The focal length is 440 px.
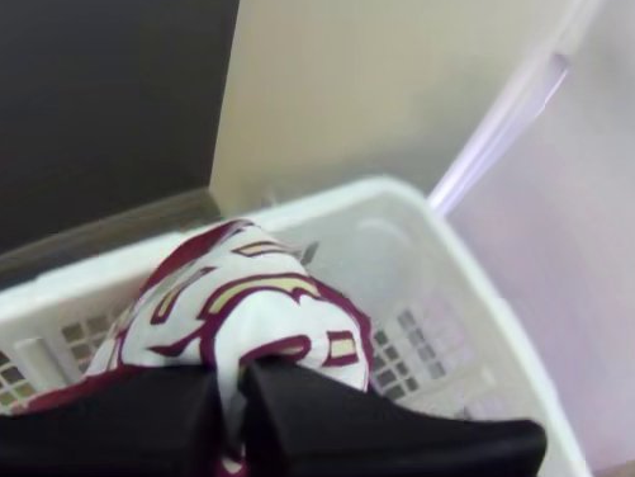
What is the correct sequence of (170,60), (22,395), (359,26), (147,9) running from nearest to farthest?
(22,395) < (359,26) < (147,9) < (170,60)

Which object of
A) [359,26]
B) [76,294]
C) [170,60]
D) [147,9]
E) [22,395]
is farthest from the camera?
[170,60]

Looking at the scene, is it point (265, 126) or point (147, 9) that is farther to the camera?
point (265, 126)

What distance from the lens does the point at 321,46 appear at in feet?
2.238

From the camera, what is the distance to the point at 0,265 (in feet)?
3.373

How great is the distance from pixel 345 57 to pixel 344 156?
6.72 inches

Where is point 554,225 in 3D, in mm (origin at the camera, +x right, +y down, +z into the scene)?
(289, -16, 473)

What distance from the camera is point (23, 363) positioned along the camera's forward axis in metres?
0.263

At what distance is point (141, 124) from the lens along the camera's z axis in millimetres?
964

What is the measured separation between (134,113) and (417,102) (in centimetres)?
66.5

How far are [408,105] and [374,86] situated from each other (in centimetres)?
6.9

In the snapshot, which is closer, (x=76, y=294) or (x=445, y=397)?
(x=76, y=294)

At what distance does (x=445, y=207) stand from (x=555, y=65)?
0.257 metres

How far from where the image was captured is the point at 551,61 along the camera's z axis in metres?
0.401

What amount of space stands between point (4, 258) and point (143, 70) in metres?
0.715

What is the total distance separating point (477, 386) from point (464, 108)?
1.080ft

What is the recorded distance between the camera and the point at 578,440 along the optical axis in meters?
0.496

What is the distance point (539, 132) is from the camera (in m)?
0.449

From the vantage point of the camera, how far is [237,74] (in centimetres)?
93.7

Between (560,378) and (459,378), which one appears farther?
(560,378)

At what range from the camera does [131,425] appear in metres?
0.050

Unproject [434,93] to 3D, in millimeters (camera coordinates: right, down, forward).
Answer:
(161, -189, 547)

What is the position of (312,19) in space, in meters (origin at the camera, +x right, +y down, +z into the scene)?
(0.005, -0.367, 0.674)
